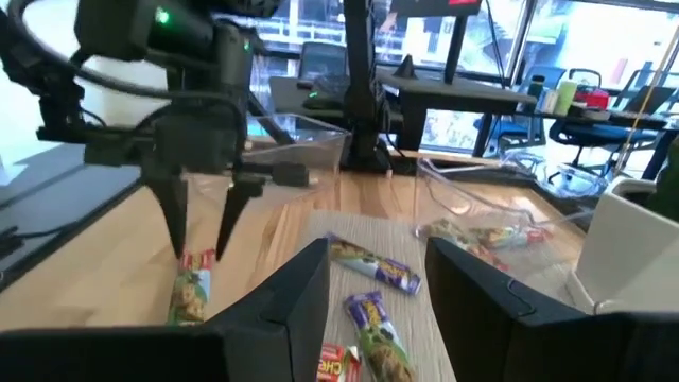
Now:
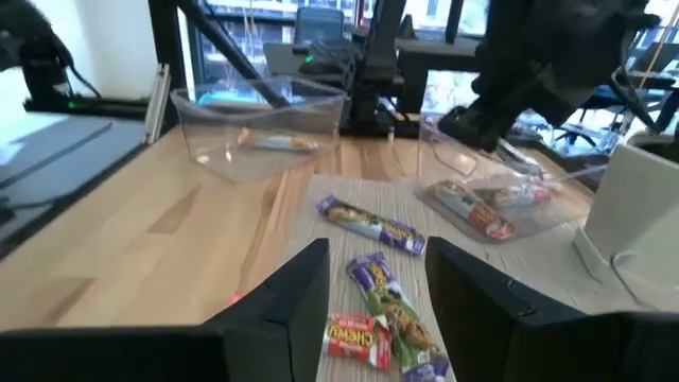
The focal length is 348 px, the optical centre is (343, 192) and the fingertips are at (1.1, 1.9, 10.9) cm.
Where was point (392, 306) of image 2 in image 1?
[383, 346]
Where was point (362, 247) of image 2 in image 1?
[358, 285]
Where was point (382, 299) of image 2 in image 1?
[374, 338]
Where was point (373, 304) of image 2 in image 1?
[365, 342]
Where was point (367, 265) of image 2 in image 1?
[363, 303]
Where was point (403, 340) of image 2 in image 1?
[390, 380]
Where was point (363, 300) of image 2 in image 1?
[356, 337]
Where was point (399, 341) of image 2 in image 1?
[386, 380]
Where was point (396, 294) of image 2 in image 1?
[388, 334]
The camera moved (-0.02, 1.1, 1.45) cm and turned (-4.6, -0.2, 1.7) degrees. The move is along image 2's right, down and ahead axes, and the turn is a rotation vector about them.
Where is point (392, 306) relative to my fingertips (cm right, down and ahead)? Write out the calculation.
Same point in image 1: (383, 346)
Lens distortion: small
With the camera's turn undone = (383, 346) rotated by (4.6, 0.2, -1.7) degrees = (387, 313)
Shift in y = 313 - 306 = 7 px, too small to triangulate
Estimated depth ~ 28.4 cm
Right of the camera = (x - centre x) * depth / focal length = (392 - 343) * 28.4 / 348 = 4.0 cm
Down from the camera = (y - centre y) * depth / focal length = (306 - 192) * 28.4 / 348 = 9.3 cm
Offset = (right, down, depth) - fingertips = (4.0, 9.3, 28.4) - (1.1, 1.9, 10.9) = (2.9, 7.4, 17.5) cm
Is that point where the fingertips would close? no
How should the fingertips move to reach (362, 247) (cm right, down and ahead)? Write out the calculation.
Same point in image 1: (358, 285)
Lens distortion: small
With the camera's turn undone = (358, 285) rotated by (4.6, 0.2, -1.7) degrees = (361, 255)
Shift in y = 255 - 247 = 8 px, too small to triangulate
Estimated depth ~ 37.4 cm
Right of the camera = (x - centre x) * depth / focal length = (362 - 343) * 37.4 / 348 = 2.0 cm
Down from the camera = (y - centre y) * depth / focal length = (247 - 192) * 37.4 / 348 = 5.9 cm
Offset = (right, down, depth) - fingertips = (2.0, 5.9, 37.4) - (1.1, 1.9, 10.9) = (0.9, 4.0, 26.5) cm
Is that point where the fingertips would close? no
